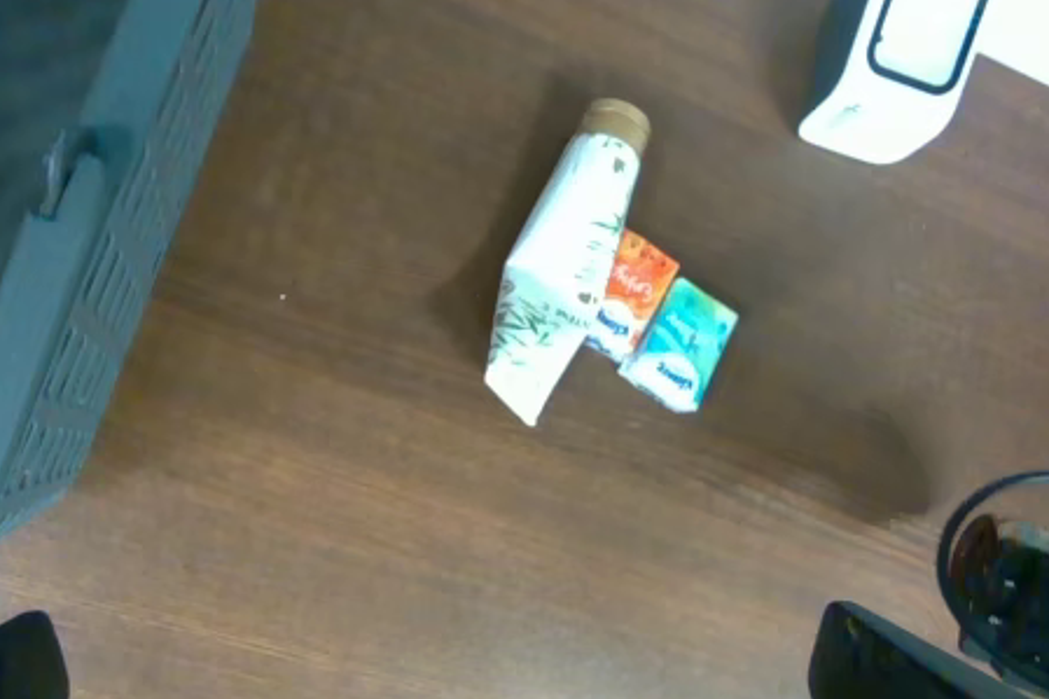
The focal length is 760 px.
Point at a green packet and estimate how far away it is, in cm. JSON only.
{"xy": [671, 365], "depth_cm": 48.8}
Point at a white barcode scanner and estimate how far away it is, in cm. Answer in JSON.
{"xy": [895, 52], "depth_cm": 51.2}
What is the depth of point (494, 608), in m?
0.473
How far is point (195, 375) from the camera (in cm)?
45.4
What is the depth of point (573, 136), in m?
0.529
